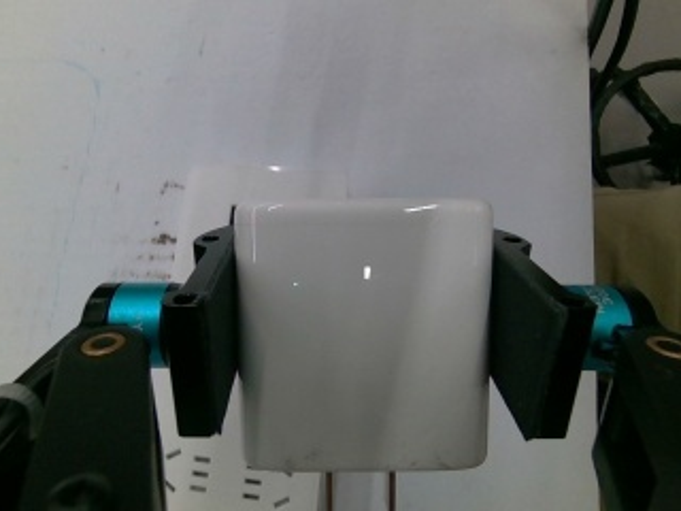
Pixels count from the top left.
Say which is nearer to the lens: point (305, 33) or point (384, 454). point (384, 454)
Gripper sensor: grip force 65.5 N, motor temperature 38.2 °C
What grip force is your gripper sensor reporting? The gripper sensor reports a grip force of 65.5 N.
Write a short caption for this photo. A robot gripper holds a glossy white block above a white surface.
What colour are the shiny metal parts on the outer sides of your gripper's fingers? Teal blue
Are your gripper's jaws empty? No, they're holding something.
